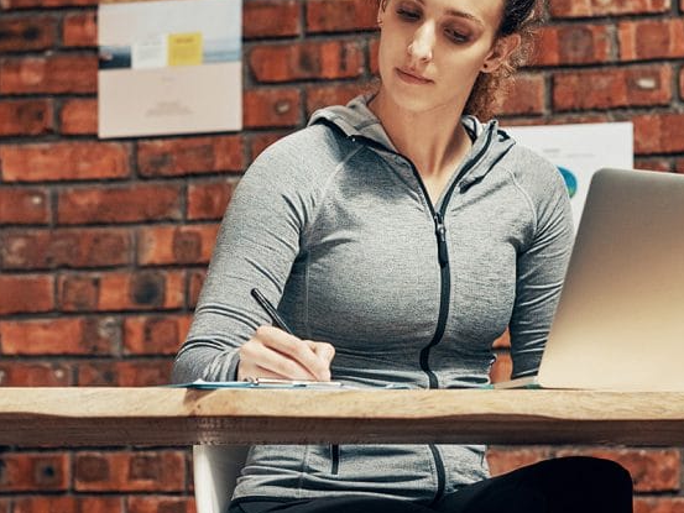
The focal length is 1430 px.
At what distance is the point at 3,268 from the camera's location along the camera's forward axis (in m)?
2.89

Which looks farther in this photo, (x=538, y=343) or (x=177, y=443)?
(x=538, y=343)

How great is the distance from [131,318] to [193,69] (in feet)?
1.67

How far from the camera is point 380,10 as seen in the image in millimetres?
1886

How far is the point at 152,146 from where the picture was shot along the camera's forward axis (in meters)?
2.85

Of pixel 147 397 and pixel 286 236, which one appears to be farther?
pixel 286 236

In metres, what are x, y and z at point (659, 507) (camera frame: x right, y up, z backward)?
(0.58, -0.46, -2.62)

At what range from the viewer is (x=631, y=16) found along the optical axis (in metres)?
2.71

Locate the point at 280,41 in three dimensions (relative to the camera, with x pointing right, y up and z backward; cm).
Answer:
(-12, 43, -284)

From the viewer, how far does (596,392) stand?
3.57 feet

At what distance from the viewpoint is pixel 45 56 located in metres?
2.91

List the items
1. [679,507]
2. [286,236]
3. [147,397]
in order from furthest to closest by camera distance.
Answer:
[679,507]
[286,236]
[147,397]

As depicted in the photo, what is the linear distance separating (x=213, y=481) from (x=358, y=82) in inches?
51.8

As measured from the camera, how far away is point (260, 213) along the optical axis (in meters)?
1.63

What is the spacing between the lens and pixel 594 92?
2.71m

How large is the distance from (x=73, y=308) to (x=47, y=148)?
33 centimetres

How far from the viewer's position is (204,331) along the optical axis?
4.82 feet

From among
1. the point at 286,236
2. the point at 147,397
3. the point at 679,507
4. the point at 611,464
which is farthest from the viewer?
the point at 679,507

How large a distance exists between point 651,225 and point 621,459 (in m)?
1.51

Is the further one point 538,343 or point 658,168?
point 658,168

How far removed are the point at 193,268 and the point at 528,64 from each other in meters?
0.76

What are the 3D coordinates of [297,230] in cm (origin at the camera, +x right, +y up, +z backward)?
(-5, 3, -167)

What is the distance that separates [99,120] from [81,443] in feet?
5.18
